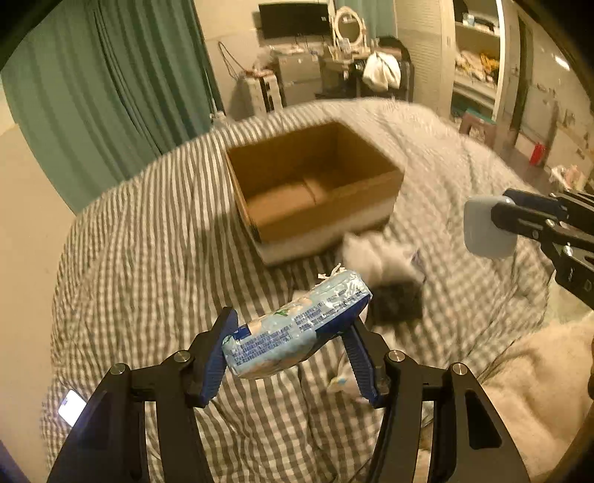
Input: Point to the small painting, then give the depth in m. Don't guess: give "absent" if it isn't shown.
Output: absent
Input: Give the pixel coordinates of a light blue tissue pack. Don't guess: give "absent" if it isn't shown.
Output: (297, 331)
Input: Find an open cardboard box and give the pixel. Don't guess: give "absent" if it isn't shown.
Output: (316, 190)
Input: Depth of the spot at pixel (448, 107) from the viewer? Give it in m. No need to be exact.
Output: Somewhere near 1.73 m.
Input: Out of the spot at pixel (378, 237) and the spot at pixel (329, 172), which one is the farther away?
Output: The spot at pixel (329, 172) is more distant.
